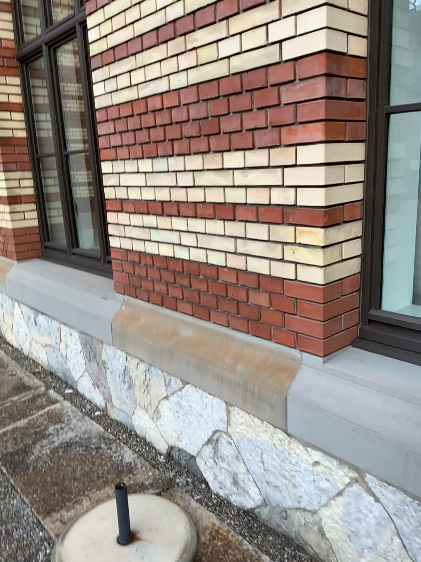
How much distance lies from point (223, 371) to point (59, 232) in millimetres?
2803

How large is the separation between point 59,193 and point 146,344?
2.23 metres

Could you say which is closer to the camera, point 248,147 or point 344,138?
point 344,138

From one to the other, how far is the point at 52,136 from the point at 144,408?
2654mm

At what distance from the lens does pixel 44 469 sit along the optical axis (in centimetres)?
252

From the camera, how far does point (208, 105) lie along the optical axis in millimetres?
1965

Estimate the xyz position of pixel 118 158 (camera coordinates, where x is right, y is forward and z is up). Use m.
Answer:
(-0.51, 2.58, 0.65)

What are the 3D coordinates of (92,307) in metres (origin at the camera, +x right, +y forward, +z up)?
(-0.78, 3.09, -0.22)

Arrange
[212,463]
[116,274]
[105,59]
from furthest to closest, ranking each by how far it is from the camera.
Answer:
[116,274], [105,59], [212,463]

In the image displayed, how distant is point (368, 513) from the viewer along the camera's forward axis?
161cm

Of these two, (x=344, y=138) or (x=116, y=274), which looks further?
(x=116, y=274)

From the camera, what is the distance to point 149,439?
2.71 m

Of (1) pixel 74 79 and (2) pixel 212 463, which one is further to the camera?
(1) pixel 74 79

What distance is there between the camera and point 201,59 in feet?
6.36

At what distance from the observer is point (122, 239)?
108 inches

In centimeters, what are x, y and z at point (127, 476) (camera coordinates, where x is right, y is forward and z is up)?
(-43, 241, -104)

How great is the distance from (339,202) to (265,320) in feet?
1.88

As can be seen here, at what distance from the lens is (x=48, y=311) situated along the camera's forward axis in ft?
11.8

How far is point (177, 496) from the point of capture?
2207 millimetres

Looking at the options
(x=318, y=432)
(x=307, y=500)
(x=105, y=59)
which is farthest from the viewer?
(x=105, y=59)

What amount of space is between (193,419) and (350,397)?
0.98 m

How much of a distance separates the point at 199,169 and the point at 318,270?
0.74 m

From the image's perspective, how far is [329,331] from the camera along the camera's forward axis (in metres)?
1.79
